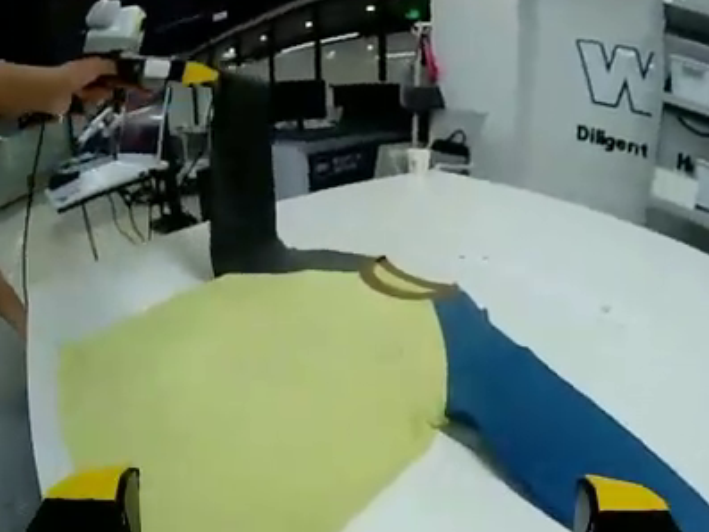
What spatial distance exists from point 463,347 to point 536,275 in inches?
9.06

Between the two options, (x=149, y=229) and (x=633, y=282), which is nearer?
(x=633, y=282)

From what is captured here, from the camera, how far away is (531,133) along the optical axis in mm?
2385

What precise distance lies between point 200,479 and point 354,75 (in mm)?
4274

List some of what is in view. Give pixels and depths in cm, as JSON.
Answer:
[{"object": "white worktop", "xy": [615, 306], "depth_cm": 42.5}, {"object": "collar", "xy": [404, 281], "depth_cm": 48.1}, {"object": "grey sleeve", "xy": [240, 172], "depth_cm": 48.3}, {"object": "garment", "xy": [258, 422], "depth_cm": 26.9}]

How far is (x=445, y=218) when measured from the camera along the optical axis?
73.3 cm

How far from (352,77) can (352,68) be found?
10.7 cm

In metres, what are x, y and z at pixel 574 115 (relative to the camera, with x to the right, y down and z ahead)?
(1.481, -1.065, 2.115)

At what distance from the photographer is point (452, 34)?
89.38 inches

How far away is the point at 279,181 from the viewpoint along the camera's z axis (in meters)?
2.474

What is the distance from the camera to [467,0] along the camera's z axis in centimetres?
209.1

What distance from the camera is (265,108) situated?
46.7 cm

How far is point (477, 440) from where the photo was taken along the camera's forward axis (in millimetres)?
251

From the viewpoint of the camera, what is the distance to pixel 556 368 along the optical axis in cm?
32.1

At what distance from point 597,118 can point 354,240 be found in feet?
7.665

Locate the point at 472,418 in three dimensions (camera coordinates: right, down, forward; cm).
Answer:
(8.8, 11.2, 25.5)

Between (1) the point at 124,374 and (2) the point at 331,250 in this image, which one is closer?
(1) the point at 124,374

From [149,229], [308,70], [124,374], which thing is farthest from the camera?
[308,70]
